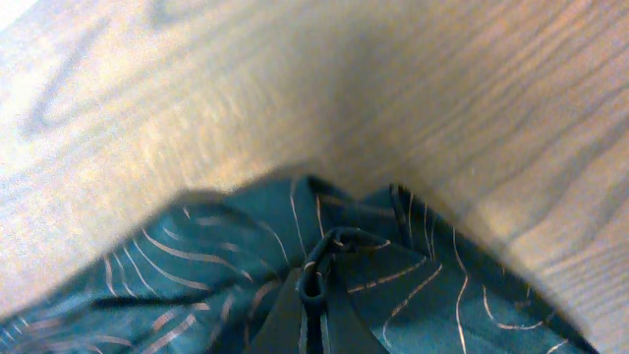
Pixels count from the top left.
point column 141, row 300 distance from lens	8 inches
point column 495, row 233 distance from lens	6 inches
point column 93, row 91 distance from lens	9 inches
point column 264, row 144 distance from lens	8 inches
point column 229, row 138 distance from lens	8 inches
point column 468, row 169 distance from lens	7 inches
